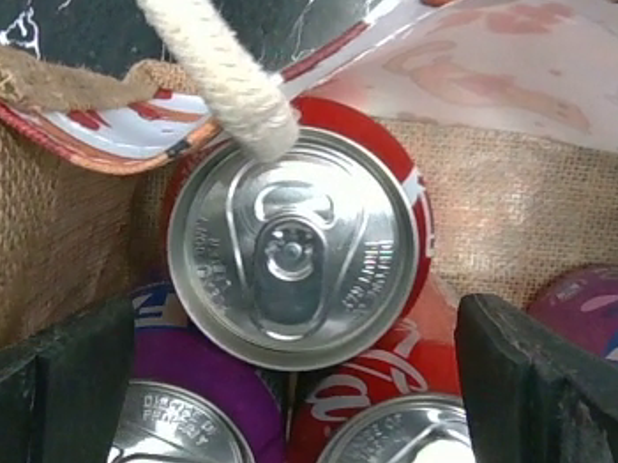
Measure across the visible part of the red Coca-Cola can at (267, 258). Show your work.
Physical size ≈ 5.9 cm
Edge pixels: (184, 303), (421, 176)
Size in pixels = sqrt((421 - 184)^2 + (303 - 176)^2) = 269 px
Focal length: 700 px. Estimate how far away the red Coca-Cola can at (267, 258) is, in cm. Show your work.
Depth = focal length * physical size / size in pixels = 700 * 5.9 / 269 = 15.4 cm
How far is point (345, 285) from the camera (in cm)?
15.0
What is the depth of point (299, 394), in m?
0.175
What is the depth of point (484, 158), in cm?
25.8
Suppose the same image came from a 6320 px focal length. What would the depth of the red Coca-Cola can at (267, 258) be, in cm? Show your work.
Depth = focal length * physical size / size in pixels = 6320 * 5.9 / 269 = 138.6 cm
